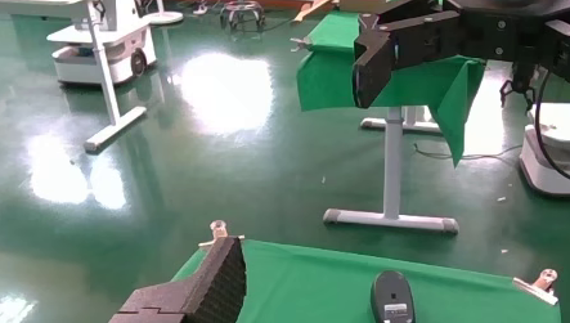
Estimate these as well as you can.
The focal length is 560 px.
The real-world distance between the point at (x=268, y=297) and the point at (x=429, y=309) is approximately 28.7 cm.
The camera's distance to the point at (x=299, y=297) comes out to 99.3 cm.
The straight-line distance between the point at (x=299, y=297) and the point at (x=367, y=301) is 12.2 cm.
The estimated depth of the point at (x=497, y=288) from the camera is 95.5 cm.
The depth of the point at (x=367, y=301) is 96.5 cm.
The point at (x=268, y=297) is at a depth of 100.3 cm.
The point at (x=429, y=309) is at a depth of 92.3 cm.
